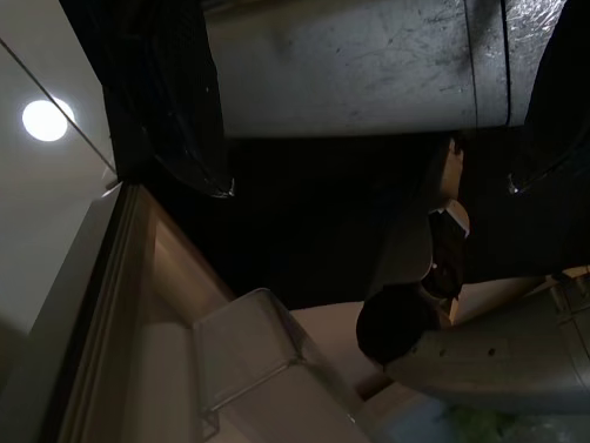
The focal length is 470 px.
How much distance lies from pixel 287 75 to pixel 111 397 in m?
0.19

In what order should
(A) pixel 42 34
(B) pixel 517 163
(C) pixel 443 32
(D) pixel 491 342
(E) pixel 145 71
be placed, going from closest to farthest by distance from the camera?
(E) pixel 145 71, (B) pixel 517 163, (C) pixel 443 32, (D) pixel 491 342, (A) pixel 42 34

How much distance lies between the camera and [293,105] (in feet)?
0.69

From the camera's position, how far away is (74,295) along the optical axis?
0.34m

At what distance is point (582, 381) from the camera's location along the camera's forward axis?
1.028ft

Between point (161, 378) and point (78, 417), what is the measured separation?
59mm

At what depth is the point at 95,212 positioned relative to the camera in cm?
54.0

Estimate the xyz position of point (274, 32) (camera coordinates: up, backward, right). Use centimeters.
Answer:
(7.7, -19.5, -0.8)

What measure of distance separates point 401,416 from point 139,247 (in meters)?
0.59

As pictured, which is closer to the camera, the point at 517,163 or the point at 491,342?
the point at 517,163

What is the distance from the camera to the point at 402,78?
0.594ft

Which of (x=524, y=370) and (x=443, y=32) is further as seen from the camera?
(x=524, y=370)

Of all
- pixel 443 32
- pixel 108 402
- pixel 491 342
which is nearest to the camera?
pixel 443 32

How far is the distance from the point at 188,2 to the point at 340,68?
120 millimetres

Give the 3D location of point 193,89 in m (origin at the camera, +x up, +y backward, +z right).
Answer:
(0.023, -0.084, -0.017)

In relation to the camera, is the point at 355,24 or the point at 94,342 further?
the point at 94,342

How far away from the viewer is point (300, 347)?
285mm

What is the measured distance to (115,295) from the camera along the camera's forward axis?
34.6cm

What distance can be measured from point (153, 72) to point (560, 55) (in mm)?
75

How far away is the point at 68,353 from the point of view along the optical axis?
0.910 ft

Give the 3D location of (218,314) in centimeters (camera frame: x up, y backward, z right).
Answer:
(-6.6, -33.6, -5.4)

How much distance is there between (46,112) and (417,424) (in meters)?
0.76

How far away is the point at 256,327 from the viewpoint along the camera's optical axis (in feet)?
1.00
